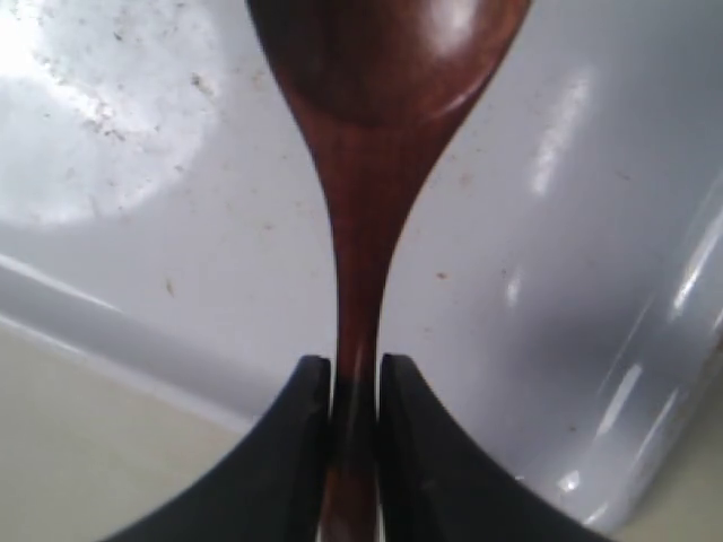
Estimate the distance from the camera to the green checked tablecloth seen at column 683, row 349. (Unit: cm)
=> The camera can't see the green checked tablecloth from here.
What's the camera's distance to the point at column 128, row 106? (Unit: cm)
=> The distance from the camera to the point at column 128, row 106 is 16.8 centimeters.
